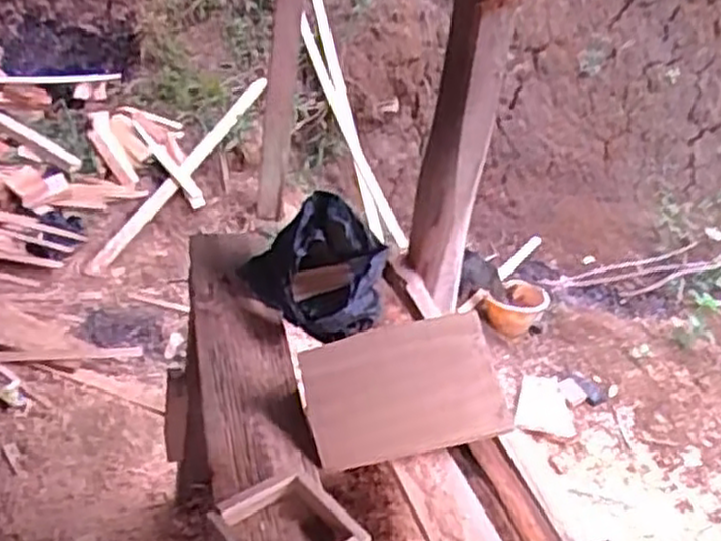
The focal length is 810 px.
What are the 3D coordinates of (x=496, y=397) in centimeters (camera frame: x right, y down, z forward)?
(19.7, 18.3, 118.2)

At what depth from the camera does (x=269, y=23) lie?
2548 millimetres

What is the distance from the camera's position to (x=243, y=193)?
2.75 meters

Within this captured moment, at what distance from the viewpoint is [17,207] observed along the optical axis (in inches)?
100.21

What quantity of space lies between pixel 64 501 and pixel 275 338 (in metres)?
0.84

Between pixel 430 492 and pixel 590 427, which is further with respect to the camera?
pixel 590 427

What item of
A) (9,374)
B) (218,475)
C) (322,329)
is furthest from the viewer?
(9,374)

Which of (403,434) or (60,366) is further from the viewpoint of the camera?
(60,366)

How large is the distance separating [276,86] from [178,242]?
60.2 centimetres

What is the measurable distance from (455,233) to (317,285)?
274mm

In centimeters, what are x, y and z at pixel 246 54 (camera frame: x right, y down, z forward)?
(-40.0, -75.9, 282.7)

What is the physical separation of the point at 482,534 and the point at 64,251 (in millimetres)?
1832

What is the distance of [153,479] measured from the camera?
1.92 meters

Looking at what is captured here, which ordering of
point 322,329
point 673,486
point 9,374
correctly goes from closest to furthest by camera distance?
point 322,329
point 9,374
point 673,486

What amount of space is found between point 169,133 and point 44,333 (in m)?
0.83

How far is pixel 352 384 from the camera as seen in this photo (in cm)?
118.8

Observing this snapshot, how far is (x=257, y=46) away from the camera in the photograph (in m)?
2.72

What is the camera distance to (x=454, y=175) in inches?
55.86

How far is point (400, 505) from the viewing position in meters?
1.40

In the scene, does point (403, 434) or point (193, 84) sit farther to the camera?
point (193, 84)

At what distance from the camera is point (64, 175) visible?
2.71 metres

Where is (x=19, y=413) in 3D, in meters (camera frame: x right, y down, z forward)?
(-0.875, 0.367, 2.041)

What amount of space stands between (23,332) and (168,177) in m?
0.69
